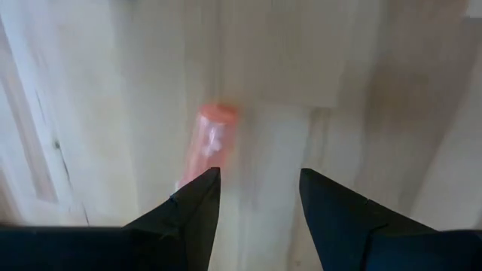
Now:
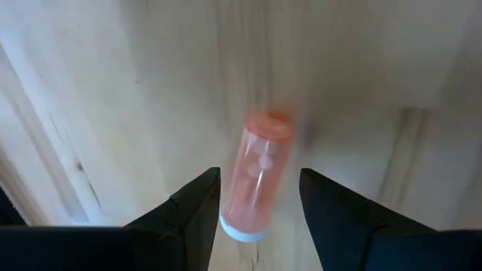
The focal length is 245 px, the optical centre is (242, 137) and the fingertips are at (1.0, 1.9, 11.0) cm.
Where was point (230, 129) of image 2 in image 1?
[189, 118]
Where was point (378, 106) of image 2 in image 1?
[296, 105]
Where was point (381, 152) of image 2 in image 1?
[300, 141]
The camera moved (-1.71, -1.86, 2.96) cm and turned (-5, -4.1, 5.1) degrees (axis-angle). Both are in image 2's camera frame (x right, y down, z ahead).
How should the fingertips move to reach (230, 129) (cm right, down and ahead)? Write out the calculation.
Match in image 1: (189, 118)
Lens distortion: small
Corrected for the turn = (189, 118) rotated by (5, 4.1, -5.1) degrees = (204, 101)
Shift in y = 101 - 129 = -28 px
Pixels from centre = 101 - 137 = -36 px
Depth = (focal length * move down - pixels from centre * move ahead) / shift = (245 * (-1.86) - (-36) * 2.96) / (-28) = (-455.7 - (-106.56)) / (-28) = -349.14 / (-28) = 12.5 cm
Right of the camera = (x - centre x) * depth / focal length = (230 - 242) * 12.5 / 245 = -0.6 cm
Down from the camera = (y - centre y) * depth / focal length = (129 - 137) * 12.5 / 245 = -0.4 cm
From the fingertips = (right, down, depth) - fingertips = (-0.6, -0.4, 12.5) - (1.0, 1.9, 11.0) = (-1.6, -2.3, 1.5) cm
Between the fingers? no
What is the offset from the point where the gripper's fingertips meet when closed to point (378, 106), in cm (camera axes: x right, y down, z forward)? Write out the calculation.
Match in image 1: (296, 105)
Lens distortion: small
Corrected for the turn = (296, 105) rotated by (5, 4.1, -5.1) degrees = (312, 76)
Shift in x = 312 - 378 = -66 px
Pixels from centre = 312 - 242 = 70 px
Depth = (focal length * move right - pixels from centre * move ahead) / shift = (245 * (-1.71) - 70 * 2.96) / (-66) = (-418.95 - 207.2) / (-66) = -626.15 / (-66) = 9.5 cm
Right of the camera = (x - centre x) * depth / focal length = (378 - 242) * 9.5 / 245 = 5.3 cm
Down from the camera = (y - centre y) * depth / focal length = (106 - 137) * 9.5 / 245 = -1.2 cm
From the fingertips = (right, down, depth) - fingertips = (5.3, -1.2, 9.5) - (1.0, 1.9, 11.0) = (4.3, -3.1, -1.5) cm
Between the fingers? no
